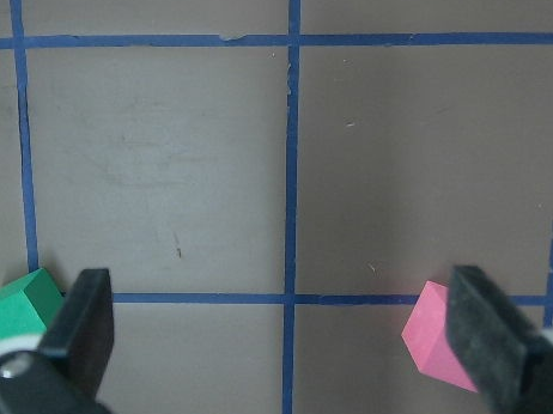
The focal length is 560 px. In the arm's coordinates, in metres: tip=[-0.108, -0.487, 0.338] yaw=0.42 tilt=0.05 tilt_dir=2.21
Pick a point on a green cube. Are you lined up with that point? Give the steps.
Green cube: pixel (25, 306)
Spot straight below the gripper: (265, 128)
Gap right in the picture ≈ -0.205 m
Gap up in the picture ≈ -0.146 m
Picture right, in the arm's axes = (cos(yaw), sin(yaw)) = (cos(0.42), sin(0.42)) = (0.913, 0.408)
Picture up, in the arm's axes = (-sin(yaw), cos(yaw)) = (-0.408, 0.913)
Move = gap right × picture right + gap up × picture up = -0.205 × (0.913, 0.408) + (-0.146) × (-0.408, 0.913) = (-0.128, -0.217) m
Goal = tip + move = (-0.108, -0.487) + (-0.128, -0.217) = (-0.236, -0.704) m
Distance to move = √((-0.128)² + (-0.217)²) = 0.252 m
Lined up (within 0.02 m)? 0.252 ≥ 0.02, so no
